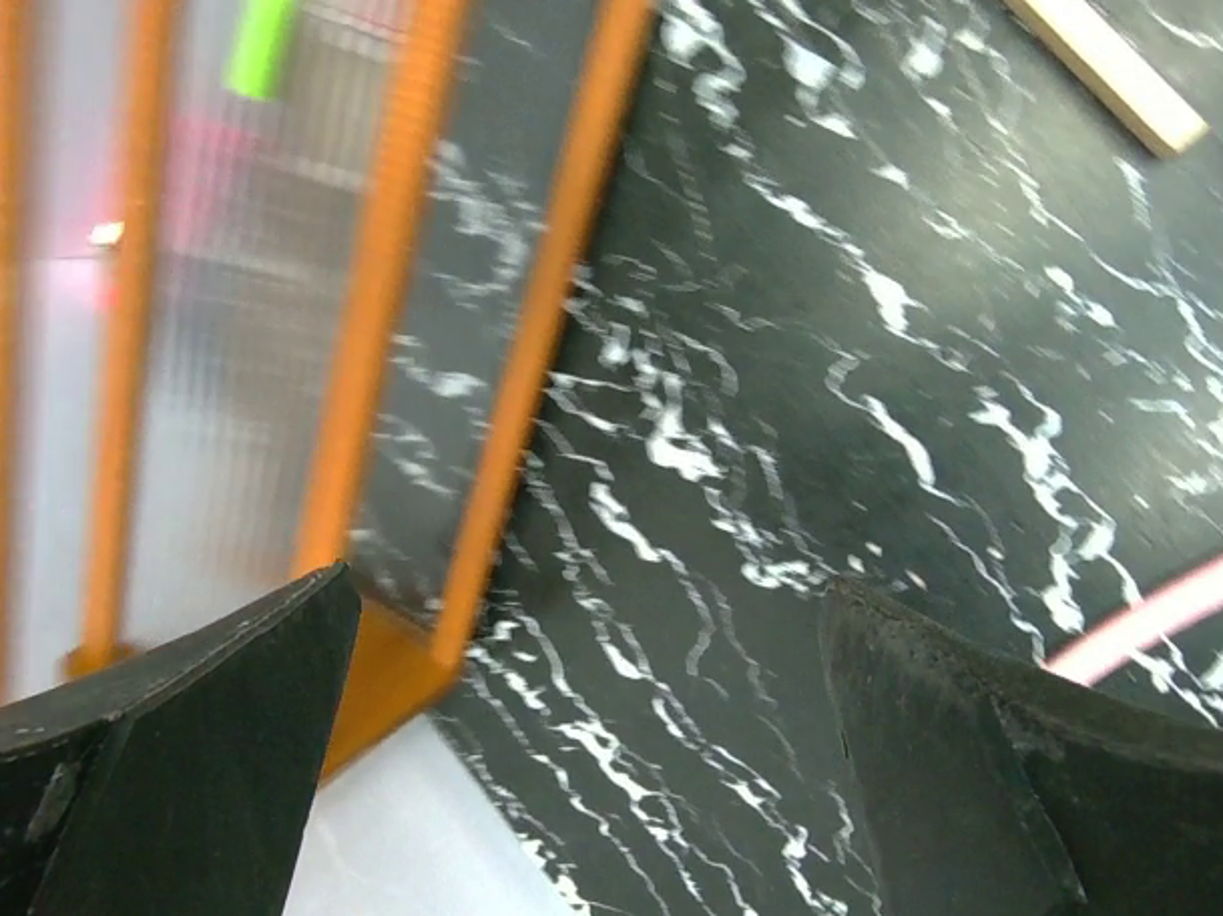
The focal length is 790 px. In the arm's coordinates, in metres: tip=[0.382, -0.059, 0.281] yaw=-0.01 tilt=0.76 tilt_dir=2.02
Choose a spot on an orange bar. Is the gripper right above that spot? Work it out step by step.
Orange bar: pixel (416, 91)
Going straight down, the gripper lands at: (799, 424)
Error right in the picture ≈ -0.105 m
Error up in the picture ≈ 0.124 m
Picture right, in the arm's axes = (cos(yaw), sin(yaw)) = (cos(-0.01), sin(-0.01)) = (1.000, -0.010)
Picture up, in the arm's axes = (-sin(yaw), cos(yaw)) = (0.010, 1.000)
Move = error right · picture right + error up · picture up = -0.105 · (1.000, -0.010) + 0.124 · (0.010, 1.000) = (-0.104, 0.125) m
Target = tip + move = (0.382, -0.059) + (-0.104, 0.125) = (0.278, 0.066) m
Distance to move = √((-0.104)² + 0.125²) = 0.163 m
Lined up (within 0.02 m)? 0.163 ≥ 0.02, so no
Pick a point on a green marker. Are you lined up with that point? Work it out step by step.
Green marker: pixel (252, 75)
Going straight down, the gripper lands at: (799, 424)
Error right in the picture ≈ -0.176 m
Error up in the picture ≈ 0.136 m
Picture right, in the arm's axes = (cos(yaw), sin(yaw)) = (cos(-0.01), sin(-0.01)) = (1.000, -0.010)
Picture up, in the arm's axes = (-sin(yaw), cos(yaw)) = (0.010, 1.000)
Move = error right · picture right + error up · picture up = -0.176 · (1.000, -0.010) + 0.136 · (0.010, 1.000) = (-0.175, 0.138) m
Target = tip + move = (0.382, -0.059) + (-0.175, 0.138) = (0.207, 0.079) m
Distance to move = √((-0.175)² + 0.138²) = 0.223 m
Lined up (within 0.02 m)? 0.223 ≥ 0.02, so no
